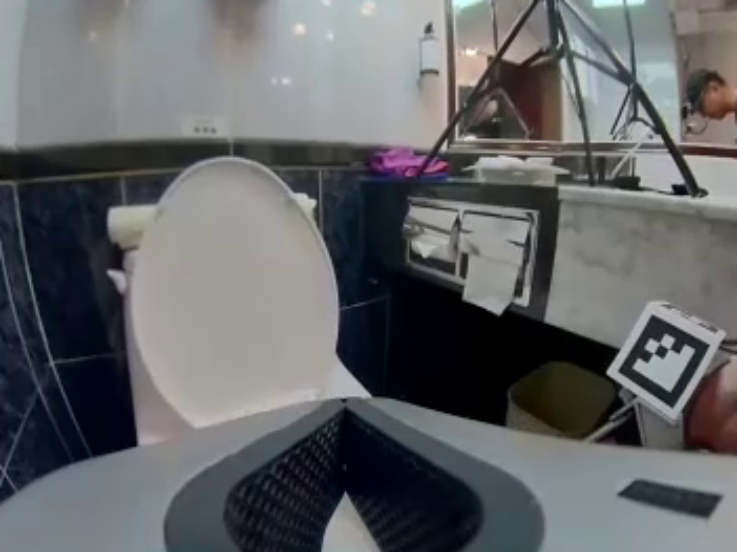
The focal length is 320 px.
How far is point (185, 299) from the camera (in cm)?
47.8
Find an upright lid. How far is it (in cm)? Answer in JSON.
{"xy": [225, 296], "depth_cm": 51.0}
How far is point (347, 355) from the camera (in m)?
0.954
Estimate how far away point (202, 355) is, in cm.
48.2
